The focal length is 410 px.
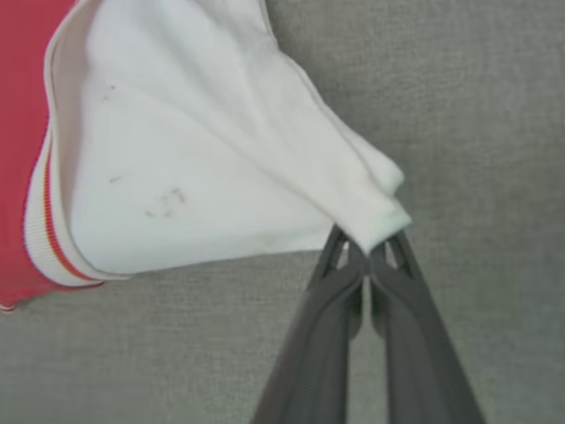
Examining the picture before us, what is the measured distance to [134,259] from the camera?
168 mm

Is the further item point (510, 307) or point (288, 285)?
point (288, 285)

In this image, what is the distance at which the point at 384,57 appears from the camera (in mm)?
145

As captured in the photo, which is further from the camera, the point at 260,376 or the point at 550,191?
the point at 260,376

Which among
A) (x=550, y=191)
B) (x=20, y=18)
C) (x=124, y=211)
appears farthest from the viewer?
(x=20, y=18)

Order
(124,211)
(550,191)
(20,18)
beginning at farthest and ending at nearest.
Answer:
1. (20,18)
2. (124,211)
3. (550,191)

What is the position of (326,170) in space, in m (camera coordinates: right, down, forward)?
(0.012, -0.011, 0.112)

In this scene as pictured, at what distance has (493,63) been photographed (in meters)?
0.130

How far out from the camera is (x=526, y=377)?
132 mm

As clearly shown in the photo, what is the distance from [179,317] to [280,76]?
109 millimetres

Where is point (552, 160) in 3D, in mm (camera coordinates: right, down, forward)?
(91, -17, 123)

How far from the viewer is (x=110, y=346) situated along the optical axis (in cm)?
19.7

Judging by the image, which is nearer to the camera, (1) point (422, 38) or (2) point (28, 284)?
(1) point (422, 38)

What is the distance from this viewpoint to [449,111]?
0.136m

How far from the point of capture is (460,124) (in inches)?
5.31

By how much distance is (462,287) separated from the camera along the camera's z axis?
0.137 m

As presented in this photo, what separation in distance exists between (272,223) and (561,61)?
11.3cm

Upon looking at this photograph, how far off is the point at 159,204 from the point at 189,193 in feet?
0.043

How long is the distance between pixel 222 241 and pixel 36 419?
15.4 centimetres

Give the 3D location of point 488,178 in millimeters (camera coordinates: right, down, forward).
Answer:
(71, -12, 131)

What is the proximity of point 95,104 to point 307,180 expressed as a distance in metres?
0.099

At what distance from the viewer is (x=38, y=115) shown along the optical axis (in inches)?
7.69

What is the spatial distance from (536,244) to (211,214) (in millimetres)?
112
